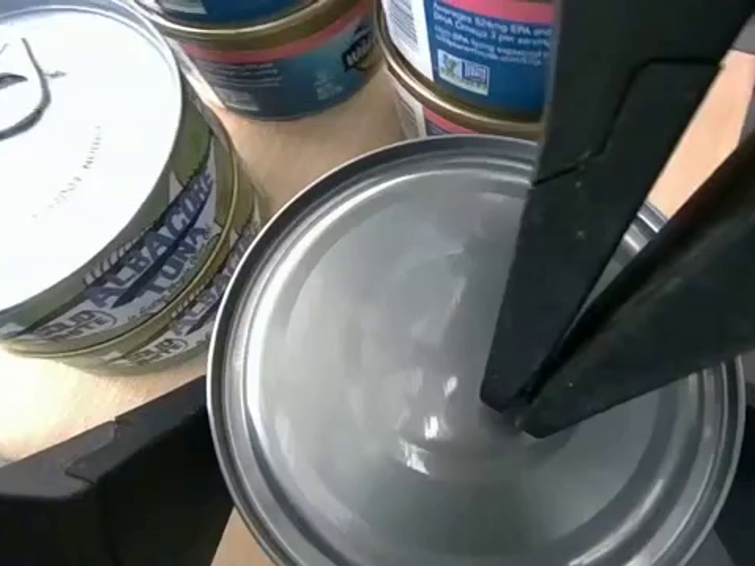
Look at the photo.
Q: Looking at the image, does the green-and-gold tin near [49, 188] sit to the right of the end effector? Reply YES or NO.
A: NO
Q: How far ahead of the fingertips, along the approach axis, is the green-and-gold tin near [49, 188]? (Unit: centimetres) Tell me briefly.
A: 1.2 cm.
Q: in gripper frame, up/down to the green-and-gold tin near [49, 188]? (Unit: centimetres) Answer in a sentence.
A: You need 3.9 cm up.
